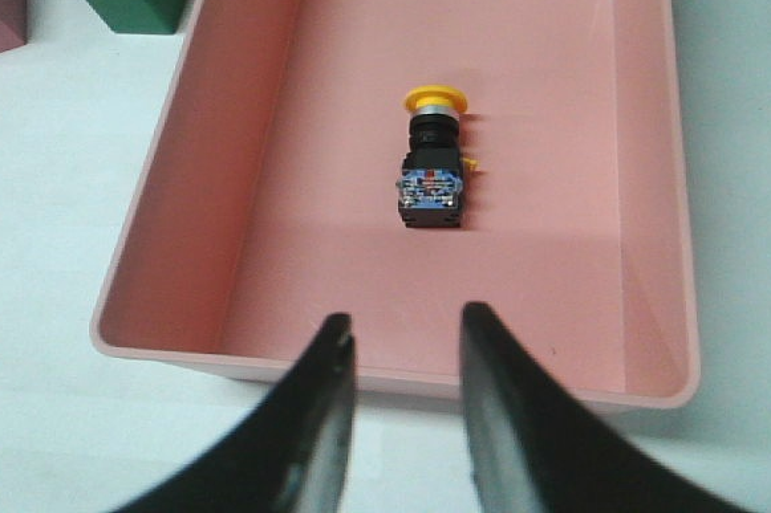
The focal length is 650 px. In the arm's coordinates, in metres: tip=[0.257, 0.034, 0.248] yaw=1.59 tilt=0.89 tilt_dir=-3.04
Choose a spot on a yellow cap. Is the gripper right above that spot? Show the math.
Yellow cap: at (430, 94)
Where the gripper would land: (471, 484)
Error right in the image ≈ -0.008 m
Error up in the image ≈ 0.199 m
Image right, in the arm's axes = (cos(yaw), sin(yaw)) = (cos(1.59), sin(1.59)) = (-0.019, 1.000)
Image up, in the arm's axes = (-sin(yaw), cos(yaw)) = (-1.000, -0.019)
Move = error right × image right + error up × image up = -0.008 × (-0.019, 1.000) + 0.199 × (-1.000, -0.019) = (-0.199, -0.012) m
Goal = tip + move = (0.257, 0.034) + (-0.199, -0.012) = (0.058, 0.022) m
Distance to move = √((-0.199)² + (-0.012)²) = 0.199 m
Lined up (within 0.02 m)? 0.199 ≥ 0.02, so no
